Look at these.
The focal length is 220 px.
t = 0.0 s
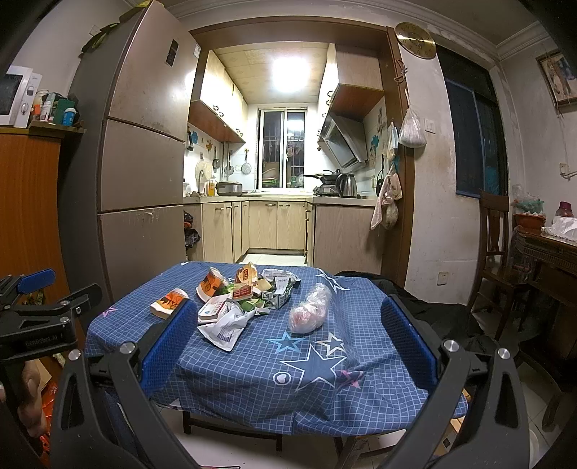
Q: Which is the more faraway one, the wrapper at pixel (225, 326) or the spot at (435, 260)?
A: Comparing the wrapper at pixel (225, 326) with the spot at (435, 260), the object at greater depth is the spot at (435, 260).
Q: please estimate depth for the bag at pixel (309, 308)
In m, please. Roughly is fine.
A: Along the camera's viewing axis, the bag at pixel (309, 308) is 0.43 metres out.
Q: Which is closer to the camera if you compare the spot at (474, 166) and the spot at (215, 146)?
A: Depth-wise, of the spot at (474, 166) and the spot at (215, 146), the nearer is the spot at (474, 166).
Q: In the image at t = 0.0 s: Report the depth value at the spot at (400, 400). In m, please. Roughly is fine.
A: The spot at (400, 400) lies at roughly 0.27 metres from the camera.
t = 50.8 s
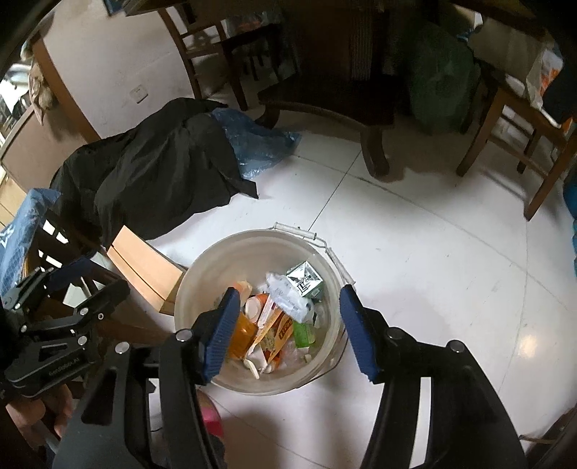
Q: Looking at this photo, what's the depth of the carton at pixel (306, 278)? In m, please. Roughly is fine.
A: The estimated depth of the carton at pixel (306, 278) from the camera is 0.33 metres.
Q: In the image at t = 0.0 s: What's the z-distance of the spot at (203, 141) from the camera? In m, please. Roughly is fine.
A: The spot at (203, 141) is at a depth of 2.49 metres.
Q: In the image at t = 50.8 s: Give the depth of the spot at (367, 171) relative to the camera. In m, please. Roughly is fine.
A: The scene depth at the spot at (367, 171) is 0.67 metres.
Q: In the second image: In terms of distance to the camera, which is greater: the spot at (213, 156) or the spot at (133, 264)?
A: As for the spot at (213, 156) and the spot at (133, 264), the farther away is the spot at (213, 156).
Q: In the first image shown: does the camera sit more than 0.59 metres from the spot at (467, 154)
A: Yep.
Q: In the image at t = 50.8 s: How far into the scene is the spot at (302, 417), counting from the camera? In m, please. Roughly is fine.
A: The spot at (302, 417) appears at a camera distance of 0.38 metres.
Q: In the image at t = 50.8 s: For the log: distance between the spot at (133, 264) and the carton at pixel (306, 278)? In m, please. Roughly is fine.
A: The distance from the spot at (133, 264) to the carton at pixel (306, 278) is 0.33 metres.
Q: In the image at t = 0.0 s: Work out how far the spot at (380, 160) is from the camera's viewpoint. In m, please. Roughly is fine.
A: The spot at (380, 160) lies at roughly 1.58 metres from the camera.
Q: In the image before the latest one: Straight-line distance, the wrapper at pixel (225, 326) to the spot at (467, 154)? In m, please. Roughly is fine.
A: Measured point to point, the wrapper at pixel (225, 326) and the spot at (467, 154) are 1.67 metres apart.
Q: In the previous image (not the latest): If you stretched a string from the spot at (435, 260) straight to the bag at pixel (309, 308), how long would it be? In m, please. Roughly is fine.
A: From the spot at (435, 260) to the bag at pixel (309, 308) it is 1.17 metres.
